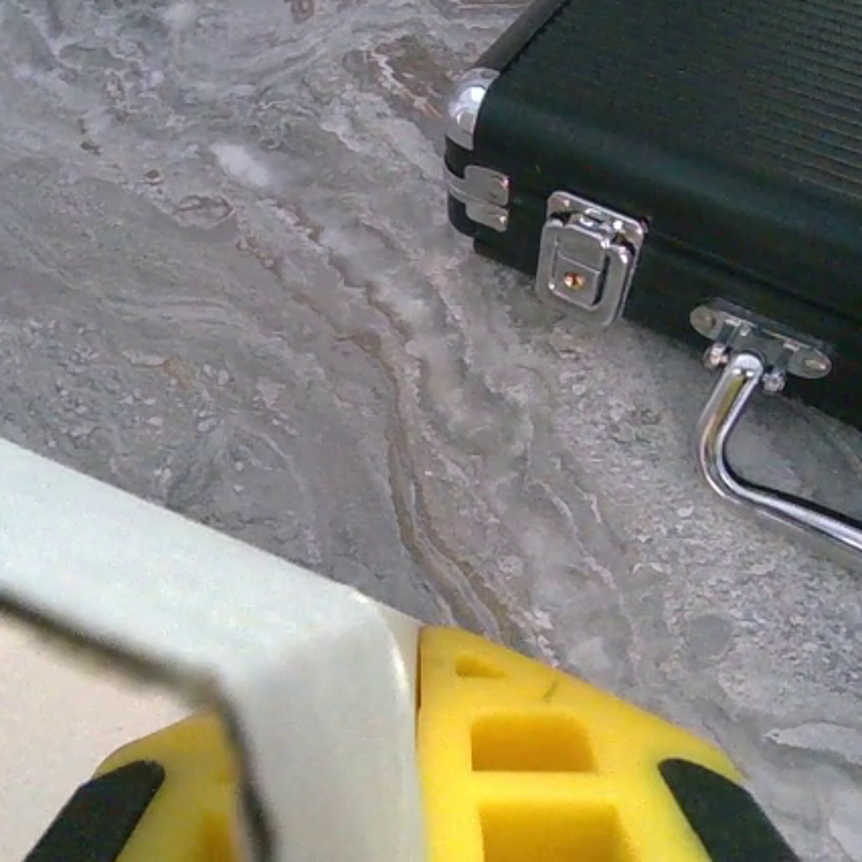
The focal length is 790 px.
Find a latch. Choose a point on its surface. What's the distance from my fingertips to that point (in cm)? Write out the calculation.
Where the fingertips would meet: pixel (410, 676), depth ≈ 9.3 cm
Latch: pixel (589, 249), depth ≈ 20.6 cm
Forward = object depth − fingertip depth = 20.6 − 9.3 = 11.3 cm
Right of the fingertips ≈ 4.8 cm
Down from the fingertips ≈ -6.9 cm
Total distance = √(forward² + right² + down²) = √(11.3² + 4.8² + (-6.9)²) = 14.1 cm
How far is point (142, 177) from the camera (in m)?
0.298
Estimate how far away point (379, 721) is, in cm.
7.1
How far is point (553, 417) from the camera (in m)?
0.227
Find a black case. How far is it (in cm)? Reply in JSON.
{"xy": [792, 81], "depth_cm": 20.3}
